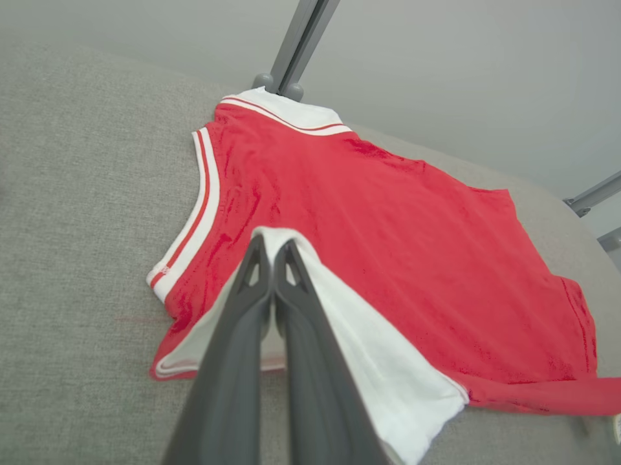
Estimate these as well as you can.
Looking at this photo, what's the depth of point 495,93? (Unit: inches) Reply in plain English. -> Close to 29.0 inches.
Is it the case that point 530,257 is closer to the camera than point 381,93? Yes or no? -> Yes
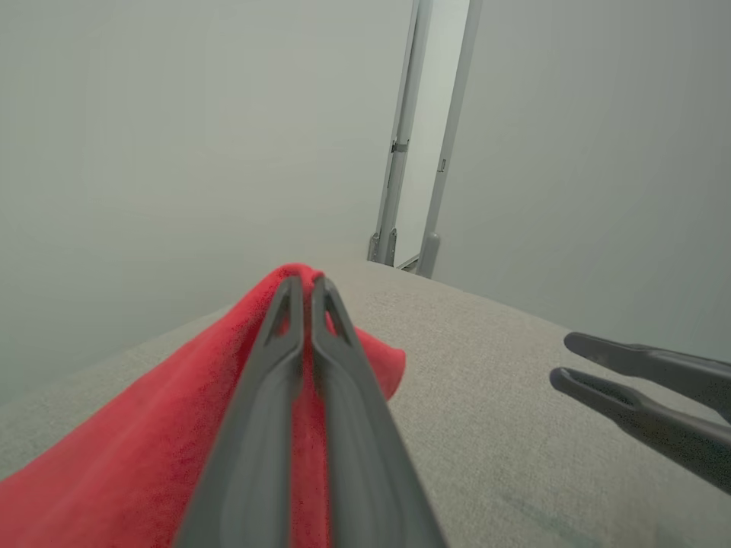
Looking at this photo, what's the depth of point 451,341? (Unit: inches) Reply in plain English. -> Close to 15.9 inches.
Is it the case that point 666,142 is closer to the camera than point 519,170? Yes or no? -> Yes
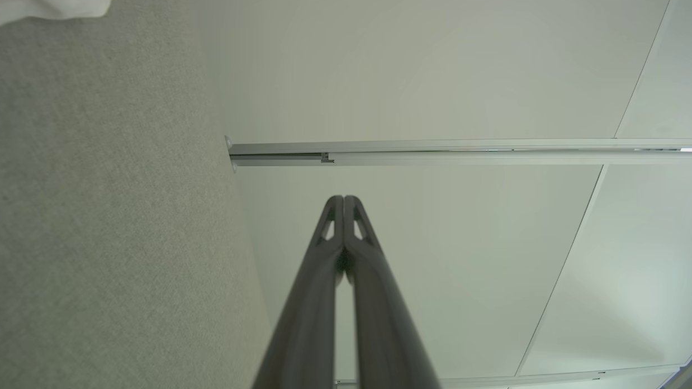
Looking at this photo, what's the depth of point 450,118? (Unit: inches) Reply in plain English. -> Close to 26.1 inches.
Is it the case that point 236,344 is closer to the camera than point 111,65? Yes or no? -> No
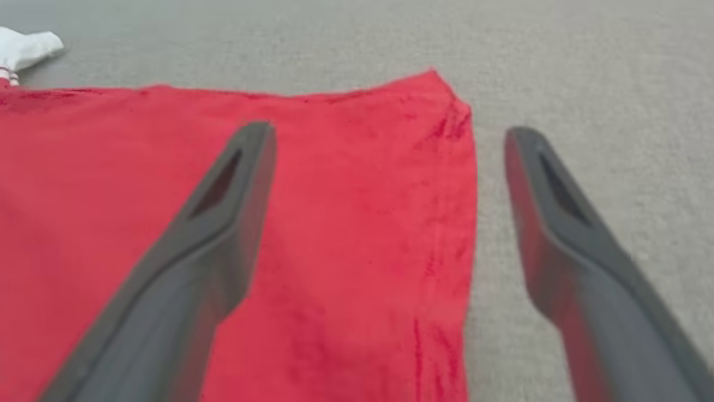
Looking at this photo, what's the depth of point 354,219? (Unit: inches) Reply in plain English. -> Close to 9.8 inches.
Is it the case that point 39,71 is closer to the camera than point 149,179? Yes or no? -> No
